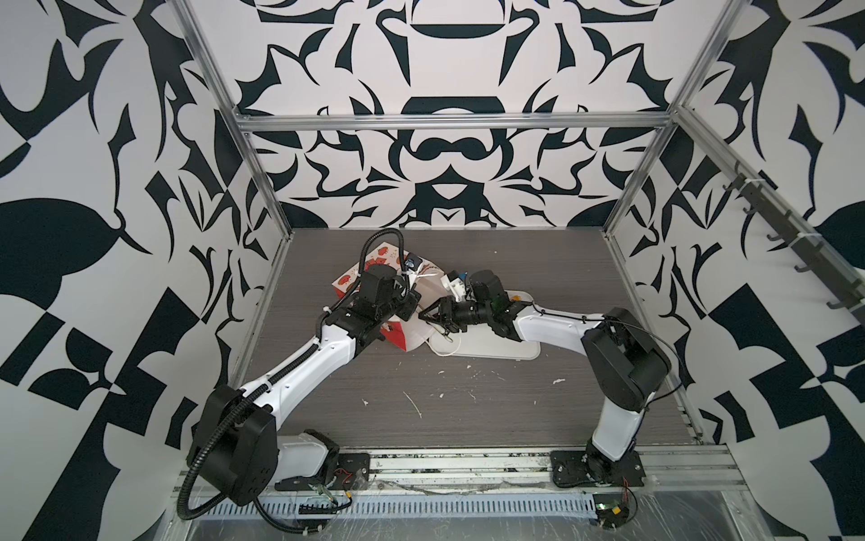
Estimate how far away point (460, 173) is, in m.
1.113
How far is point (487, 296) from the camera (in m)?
0.739
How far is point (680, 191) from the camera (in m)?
0.926
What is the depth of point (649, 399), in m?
0.525
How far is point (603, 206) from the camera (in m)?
1.193
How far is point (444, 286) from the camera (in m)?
0.861
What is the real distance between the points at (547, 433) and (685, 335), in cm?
46.3
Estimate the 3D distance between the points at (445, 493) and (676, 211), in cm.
93.4
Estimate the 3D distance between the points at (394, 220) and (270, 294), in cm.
48.4
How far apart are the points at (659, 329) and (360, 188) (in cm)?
103.3
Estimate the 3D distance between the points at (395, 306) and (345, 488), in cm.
40.2
